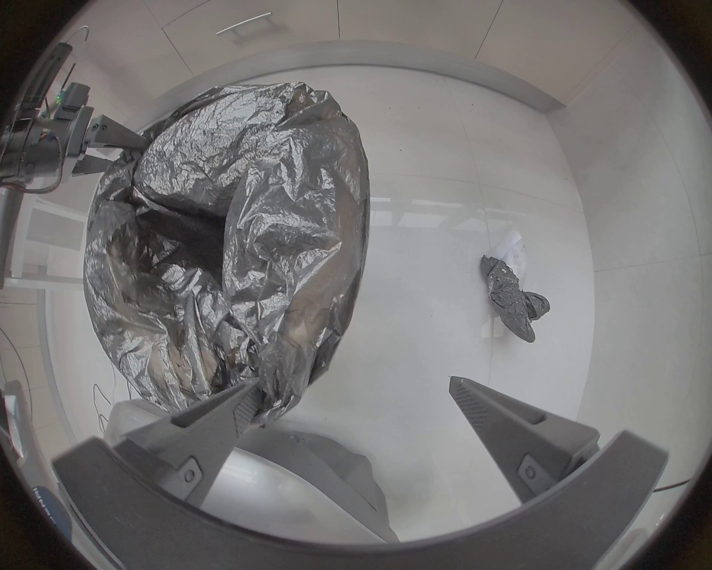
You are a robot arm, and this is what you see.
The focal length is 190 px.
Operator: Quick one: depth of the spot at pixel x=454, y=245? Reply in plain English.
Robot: I'd say 35.8 cm.
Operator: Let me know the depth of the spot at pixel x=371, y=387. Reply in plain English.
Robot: Maybe 34.2 cm.
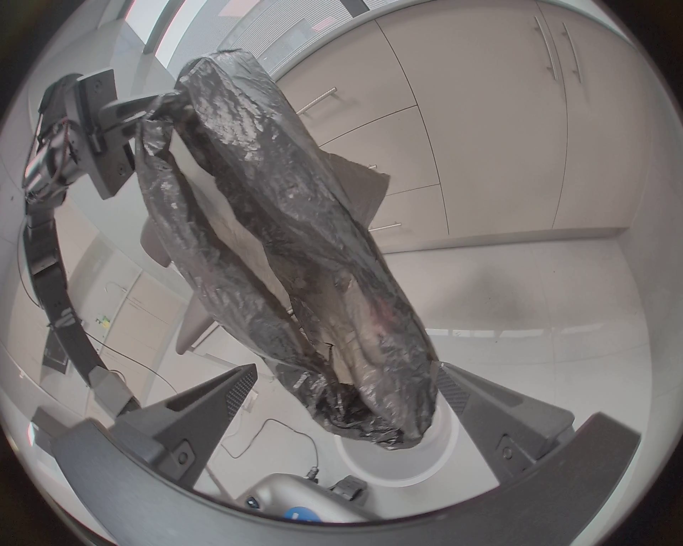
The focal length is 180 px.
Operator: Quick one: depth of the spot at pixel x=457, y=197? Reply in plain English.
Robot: I'd say 46.8 cm.
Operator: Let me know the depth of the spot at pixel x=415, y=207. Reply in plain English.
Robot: Maybe 55.2 cm.
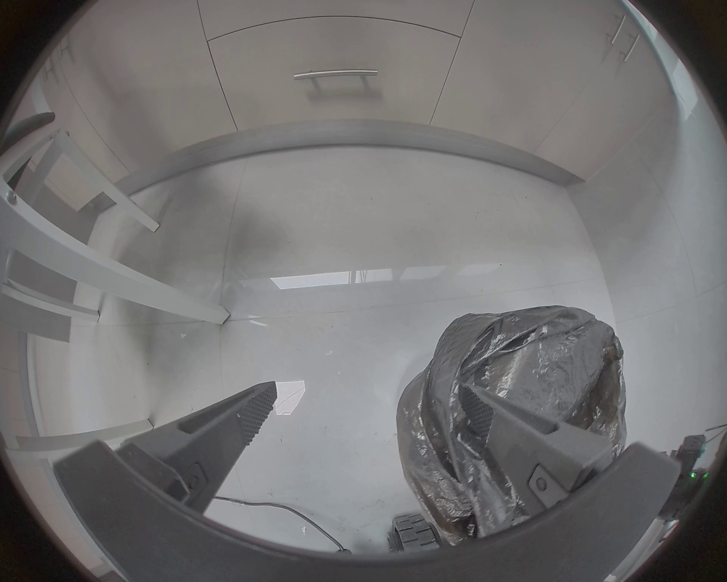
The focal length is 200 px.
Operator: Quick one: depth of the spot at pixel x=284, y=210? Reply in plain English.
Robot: I'd say 39.6 cm.
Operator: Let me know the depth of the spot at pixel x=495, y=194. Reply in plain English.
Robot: Maybe 47.8 cm.
